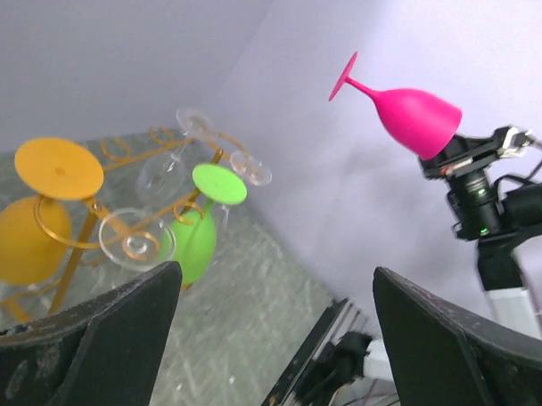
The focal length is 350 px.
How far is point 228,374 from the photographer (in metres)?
0.659

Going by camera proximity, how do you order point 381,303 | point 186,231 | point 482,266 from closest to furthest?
1. point 381,303
2. point 186,231
3. point 482,266

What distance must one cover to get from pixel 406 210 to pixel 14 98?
0.889 m

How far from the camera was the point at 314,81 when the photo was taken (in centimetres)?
89.8

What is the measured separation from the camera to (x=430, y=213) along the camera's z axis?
861 millimetres

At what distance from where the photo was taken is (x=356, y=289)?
1.019 m

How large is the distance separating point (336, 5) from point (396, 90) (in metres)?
0.449

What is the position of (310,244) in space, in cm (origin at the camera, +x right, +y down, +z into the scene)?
(11.9, 12.4, 104.4)

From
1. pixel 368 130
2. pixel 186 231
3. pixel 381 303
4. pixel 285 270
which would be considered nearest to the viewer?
pixel 381 303

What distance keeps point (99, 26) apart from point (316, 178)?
612 millimetres

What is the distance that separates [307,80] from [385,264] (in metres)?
0.537

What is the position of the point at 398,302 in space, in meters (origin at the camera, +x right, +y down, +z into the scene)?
(0.042, 0.033, 0.114)

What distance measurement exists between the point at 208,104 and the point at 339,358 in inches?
31.09

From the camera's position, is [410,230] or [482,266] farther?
[410,230]

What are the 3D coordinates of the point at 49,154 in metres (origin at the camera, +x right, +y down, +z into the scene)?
(-0.208, -0.046, 0.325)

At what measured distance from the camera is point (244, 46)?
38.00 inches

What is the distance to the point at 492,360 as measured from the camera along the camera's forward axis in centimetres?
7.1

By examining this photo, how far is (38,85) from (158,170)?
30.7 centimetres

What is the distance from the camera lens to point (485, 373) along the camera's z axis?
0.074 metres

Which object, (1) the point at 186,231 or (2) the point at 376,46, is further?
(2) the point at 376,46

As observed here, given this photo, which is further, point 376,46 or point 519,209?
point 376,46

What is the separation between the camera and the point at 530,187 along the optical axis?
49.5cm

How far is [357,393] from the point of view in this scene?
0.807 m
